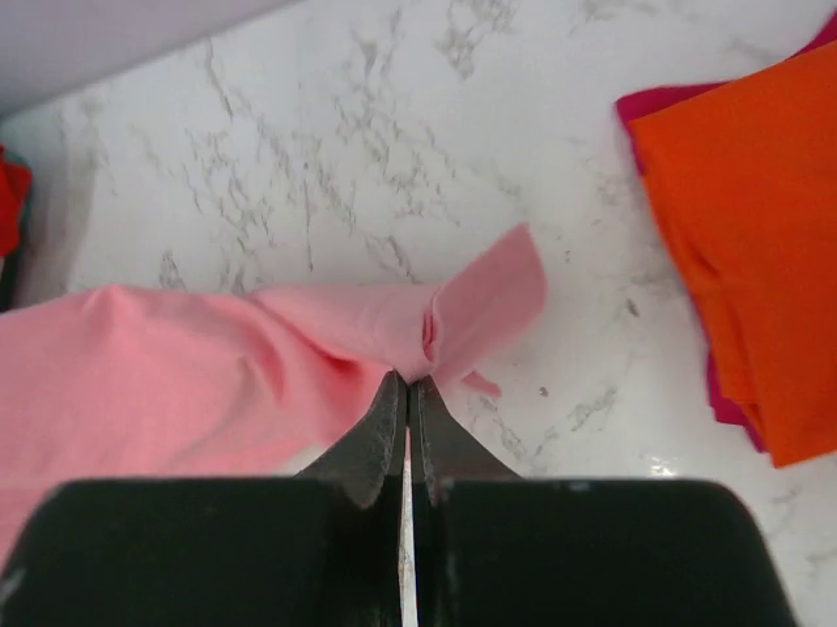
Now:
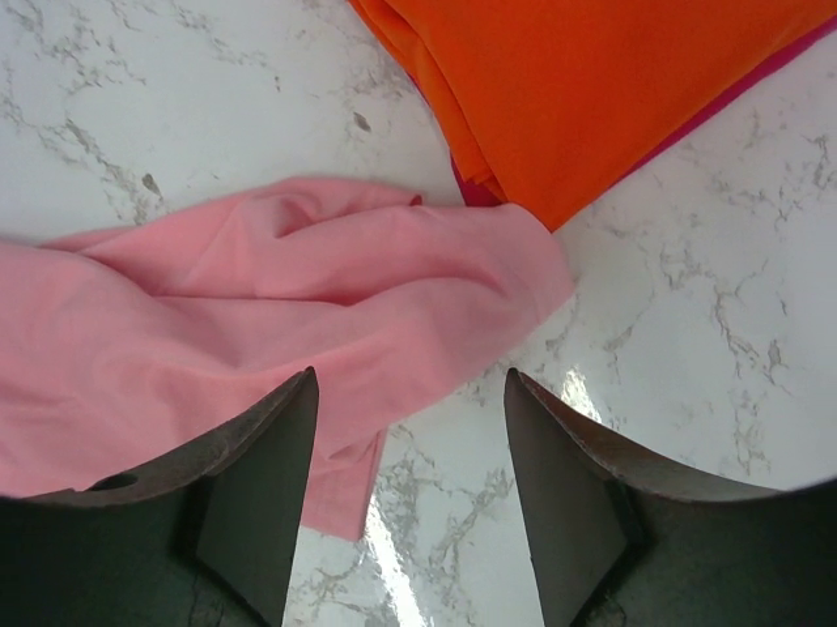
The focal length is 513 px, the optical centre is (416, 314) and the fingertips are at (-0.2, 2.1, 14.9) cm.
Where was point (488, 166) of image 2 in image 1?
[756, 402]
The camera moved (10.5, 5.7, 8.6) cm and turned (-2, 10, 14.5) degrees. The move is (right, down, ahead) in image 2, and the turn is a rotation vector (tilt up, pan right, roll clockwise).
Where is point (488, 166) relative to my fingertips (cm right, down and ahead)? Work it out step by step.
Same point in image 1: (756, 402)
Lens distortion: small
With the camera's turn undone = (756, 402) rotated by (2, -10, -14.5) degrees = (647, 308)
Parallax in x = 647 - 488 = 159 px
Pixels from centre = 647 - 416 = 231 px
Depth = (focal length * move right - pixels from centre * move ahead) / parallax = (513 * 10.5 - 231 * 8.6) / 159 = (5386.5 - 1986.6) / 159 = 3399.9 / 159 = 21.4 cm
Right of the camera = (x - centre x) * depth / focal length = (488 - 416) * 21.4 / 513 = 3.0 cm
Down from the camera = (y - centre y) * depth / focal length = (166 - 314) * 21.4 / 513 = -6.2 cm
Offset = (right, down, depth) - fingertips = (3.0, -6.2, 21.4) - (-0.2, 2.1, 14.9) = (3.2, -8.3, 6.5) cm
If I closed now, would that point be between the fingertips? no
